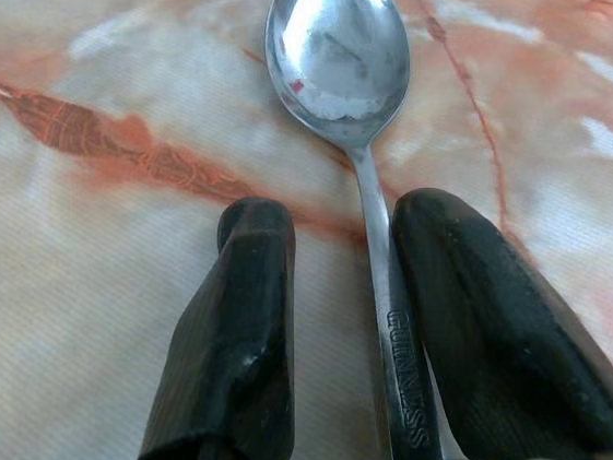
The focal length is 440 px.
How far away from the viewer does the steel spoon at (339, 49) sit? Report lengths in cm. Number only.

13.3

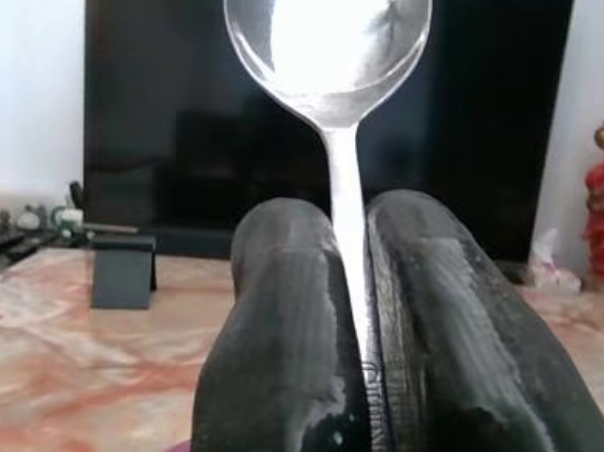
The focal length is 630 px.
How far away from the viewer does point (39, 296) sit? Report lengths in cm. Number only.

71.4

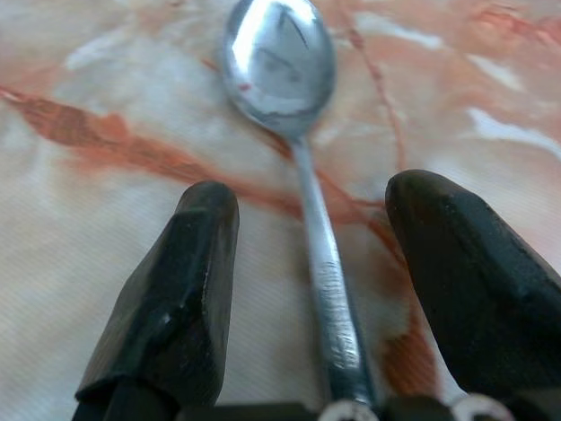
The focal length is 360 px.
How far away from the viewer does the spoon at (277, 54) sit? Report lengths in cm. Number only.

13.0

